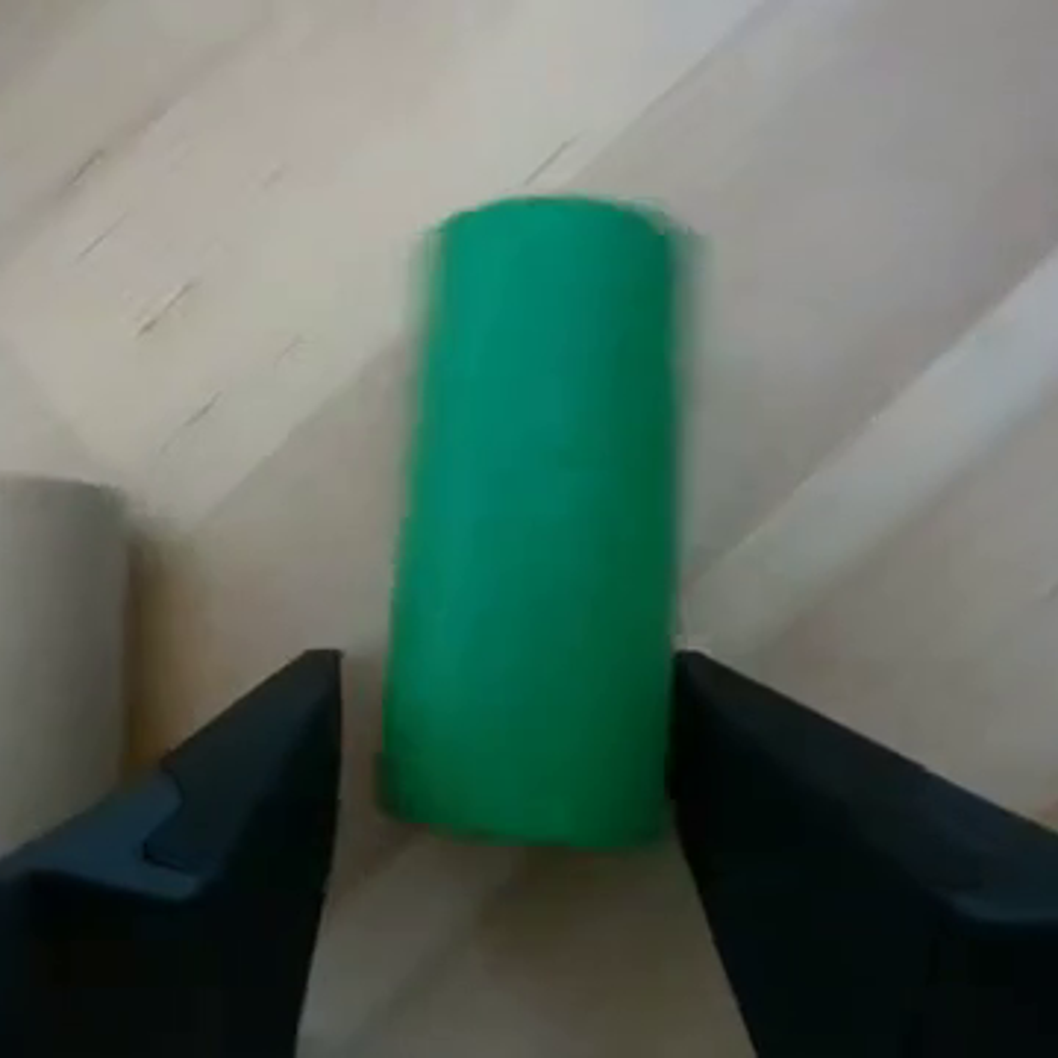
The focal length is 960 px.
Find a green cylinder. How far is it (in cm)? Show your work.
Pixel: (536, 571)
Edge pixels: (521, 843), (547, 197)
Size in pixels = √((547 − 521)² + (843 − 197)²) = 647 px
True size ≈ 6.4 cm
Depth = focal length × true size ÷ size in pixels = 960 × 6.4 ÷ 647 = 9.5 cm
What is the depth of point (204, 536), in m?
0.122
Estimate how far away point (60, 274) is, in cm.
12.9
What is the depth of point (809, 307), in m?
0.114
